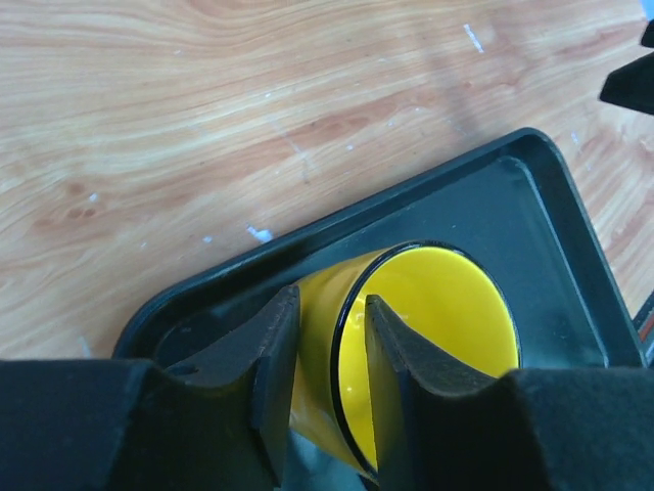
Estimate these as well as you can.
Operator: I want to know how far the spot at pixel (211, 180) is from the camera. I need it in m. Round it.
Robot: 0.20 metres
Operator: Roughly how far is the spot at pixel (211, 180) from the tray @ (511, 215) in the actual scene? I need it in m. Round it.
Robot: 0.23 metres
Operator: Please report the distance between the lens and the tray @ (511, 215). I need it in m. Round it.
Robot: 0.31 metres
Operator: I need to know which of the spot at pixel (631, 326) and the spot at pixel (233, 69) is farther from the camera.
Robot: The spot at pixel (631, 326)
Operator: Range to the spot at pixel (55, 191)? I need it in m. Round it.
Robot: 0.16 metres
Operator: What is the distance between the camera and the spot at pixel (459, 176)? I need it in m. Round it.
Robot: 0.28 metres
Operator: How much distance separates the camera from the spot at pixel (404, 165)? I need it in m. Round it.
Robot: 0.26 metres
